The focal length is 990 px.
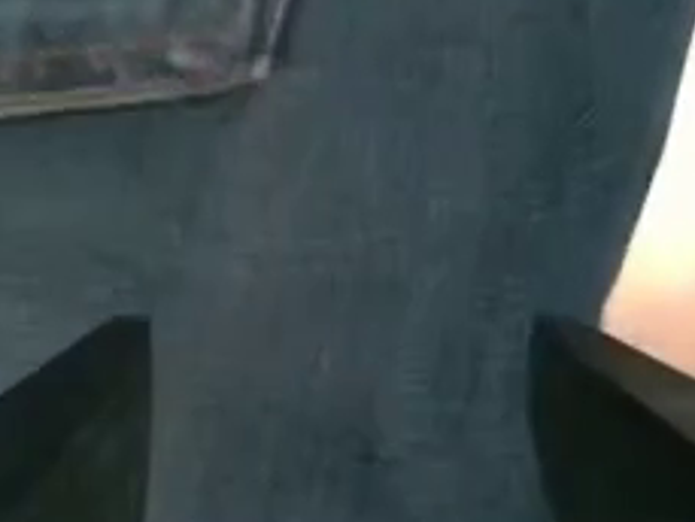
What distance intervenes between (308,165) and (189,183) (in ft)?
0.073

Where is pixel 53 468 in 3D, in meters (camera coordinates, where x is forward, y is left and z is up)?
(0.070, 0.021, -0.015)

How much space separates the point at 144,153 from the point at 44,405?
4.07 inches

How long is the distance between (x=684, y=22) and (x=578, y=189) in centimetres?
3.3

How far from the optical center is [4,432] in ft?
0.242

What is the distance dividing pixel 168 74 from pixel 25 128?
2.9cm

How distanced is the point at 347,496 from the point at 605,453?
4.01 inches

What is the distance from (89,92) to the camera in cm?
17.3

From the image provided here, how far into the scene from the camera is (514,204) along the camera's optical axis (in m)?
0.175

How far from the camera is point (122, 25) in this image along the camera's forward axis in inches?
6.72

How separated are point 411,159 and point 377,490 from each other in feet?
0.201

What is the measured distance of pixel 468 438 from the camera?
0.183 m

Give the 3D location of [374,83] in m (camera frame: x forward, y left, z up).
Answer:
(0.172, -0.004, 0.031)

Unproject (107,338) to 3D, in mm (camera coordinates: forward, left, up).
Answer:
(95, 24, -8)

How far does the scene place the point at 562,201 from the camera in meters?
0.175

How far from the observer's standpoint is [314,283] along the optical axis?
0.180 m

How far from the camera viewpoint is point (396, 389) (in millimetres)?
182

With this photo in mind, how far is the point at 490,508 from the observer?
186 millimetres
